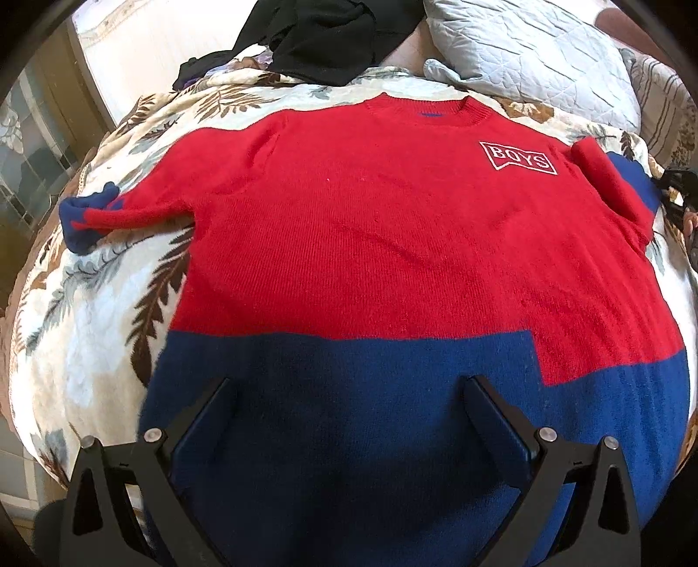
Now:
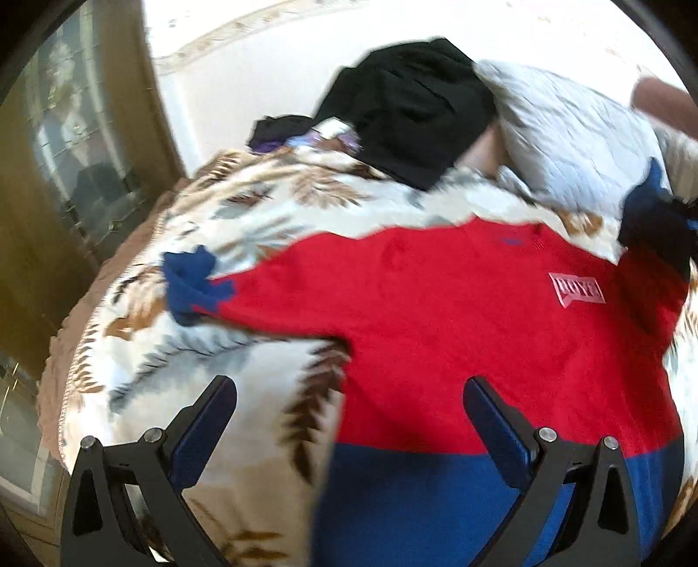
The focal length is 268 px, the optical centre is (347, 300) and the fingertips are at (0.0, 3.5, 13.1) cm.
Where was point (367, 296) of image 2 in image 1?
[237, 175]
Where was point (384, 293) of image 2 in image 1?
[258, 170]
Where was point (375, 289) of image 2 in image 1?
[249, 167]
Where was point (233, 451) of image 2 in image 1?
[93, 360]
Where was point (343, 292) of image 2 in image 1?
[212, 175]
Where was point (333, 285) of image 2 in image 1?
[201, 171]
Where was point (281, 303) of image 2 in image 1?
[152, 202]
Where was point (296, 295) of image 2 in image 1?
[165, 189]
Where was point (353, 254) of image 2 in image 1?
[231, 142]
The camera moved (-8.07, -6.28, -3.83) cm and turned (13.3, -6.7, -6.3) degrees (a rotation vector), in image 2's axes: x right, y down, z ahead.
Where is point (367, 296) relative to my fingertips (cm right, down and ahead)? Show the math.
In image 1: (237, 175)
Lens distortion: too large to triangulate
Depth by eye: about 25.6 cm
Right of the camera = (x - centre x) * depth / focal length = (367 - 347) * 25.6 / 268 = 1.9 cm
Down from the camera = (y - centre y) * depth / focal length = (296 - 300) * 25.6 / 268 = -0.4 cm
Offset = (right, down, depth) - fingertips = (1.9, -0.4, 25.6) - (0.0, 3.5, 13.1) = (1.9, -3.9, 12.5) cm
Between the fingers? no
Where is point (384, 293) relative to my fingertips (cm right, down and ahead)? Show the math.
In image 1: (258, 170)
Lens distortion: too large to triangulate
Depth by eye: about 25.9 cm
Right of the camera = (x - centre x) * depth / focal length = (384 - 347) * 25.9 / 268 = 3.6 cm
Down from the camera = (y - centre y) * depth / focal length = (293 - 300) * 25.9 / 268 = -0.7 cm
Offset = (right, down, depth) - fingertips = (3.6, -0.7, 25.9) - (0.0, 3.5, 13.1) = (3.6, -4.2, 12.8) cm
Between the fingers? no
